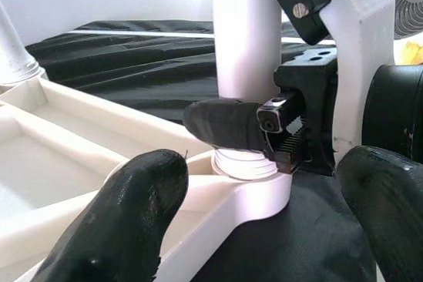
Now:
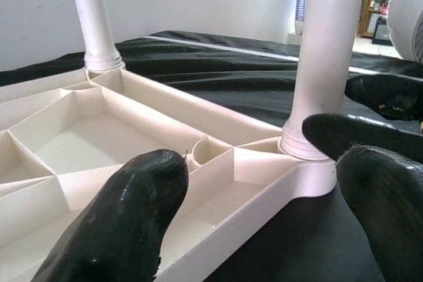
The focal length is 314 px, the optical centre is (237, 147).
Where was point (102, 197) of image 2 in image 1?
on the gripper
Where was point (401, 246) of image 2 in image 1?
on the gripper
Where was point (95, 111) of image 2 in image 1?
out of view
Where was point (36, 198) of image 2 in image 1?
out of view
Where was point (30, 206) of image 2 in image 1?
out of view
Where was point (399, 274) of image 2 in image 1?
on the gripper
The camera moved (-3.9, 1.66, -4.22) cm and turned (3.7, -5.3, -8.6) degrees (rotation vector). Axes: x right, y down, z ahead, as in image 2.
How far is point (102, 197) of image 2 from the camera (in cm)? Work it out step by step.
In image 1: it moves with the camera, so can't triangulate
Estimated depth ≈ 6.8 cm
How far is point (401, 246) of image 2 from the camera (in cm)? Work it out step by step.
In image 1: it moves with the camera, so can't triangulate
Estimated depth ≈ 7.0 cm
